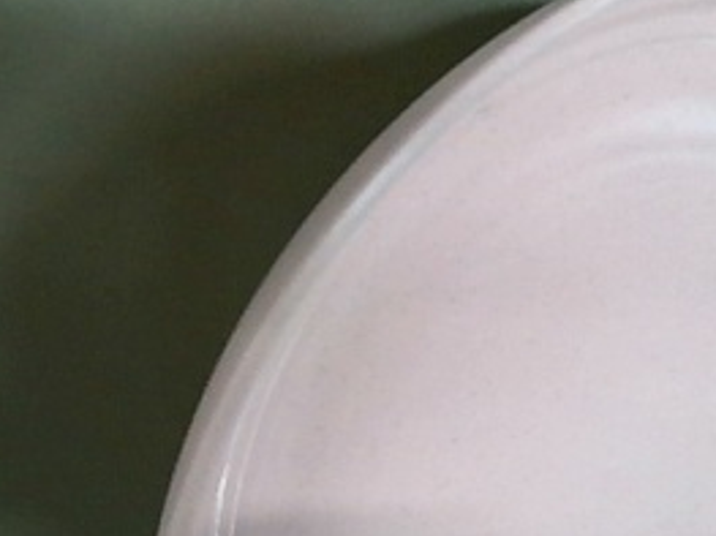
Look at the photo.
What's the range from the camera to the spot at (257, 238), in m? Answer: approximately 0.243 metres
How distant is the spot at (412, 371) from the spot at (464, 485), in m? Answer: approximately 0.028 metres
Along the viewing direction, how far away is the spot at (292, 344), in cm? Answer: approximately 15.6 centimetres
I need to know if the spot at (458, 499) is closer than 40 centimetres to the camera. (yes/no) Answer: yes
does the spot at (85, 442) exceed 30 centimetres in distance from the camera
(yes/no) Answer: no
